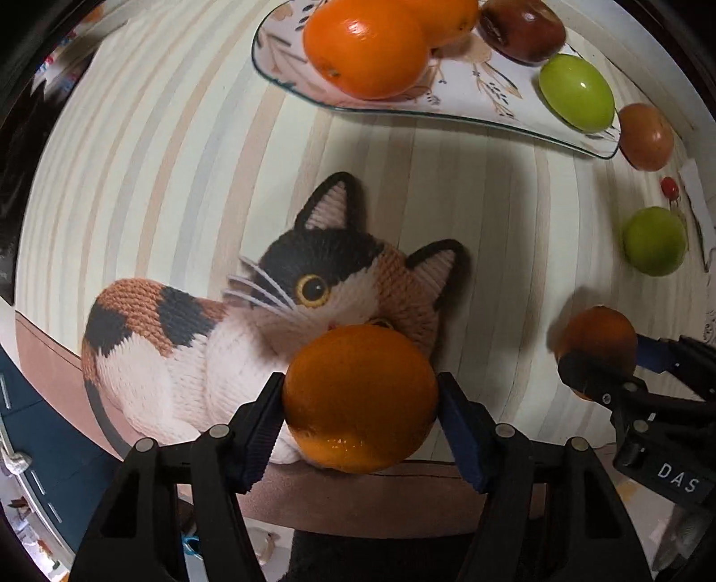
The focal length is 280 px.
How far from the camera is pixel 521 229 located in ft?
0.45

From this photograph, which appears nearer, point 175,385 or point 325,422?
point 325,422

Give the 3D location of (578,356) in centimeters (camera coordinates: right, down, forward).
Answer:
(11.2, 2.7, 10.6)

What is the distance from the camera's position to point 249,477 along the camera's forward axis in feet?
0.21

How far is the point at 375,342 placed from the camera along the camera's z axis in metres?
0.10

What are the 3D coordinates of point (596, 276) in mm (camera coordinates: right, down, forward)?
(166, -19, 139)

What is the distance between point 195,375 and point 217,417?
0.03 m

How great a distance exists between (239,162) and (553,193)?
19.5 cm

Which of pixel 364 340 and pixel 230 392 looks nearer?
pixel 364 340

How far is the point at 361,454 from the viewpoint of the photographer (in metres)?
0.09

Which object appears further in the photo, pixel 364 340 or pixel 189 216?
pixel 189 216

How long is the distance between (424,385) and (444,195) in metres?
0.10

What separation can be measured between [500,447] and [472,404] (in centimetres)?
2.3

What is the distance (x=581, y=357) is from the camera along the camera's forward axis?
10.4 centimetres

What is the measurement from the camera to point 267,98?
0.13 metres

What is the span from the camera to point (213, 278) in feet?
0.44

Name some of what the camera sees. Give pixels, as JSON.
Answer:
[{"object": "dark brown fruit", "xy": [521, 29]}]

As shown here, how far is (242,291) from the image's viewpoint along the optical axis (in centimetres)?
13.4
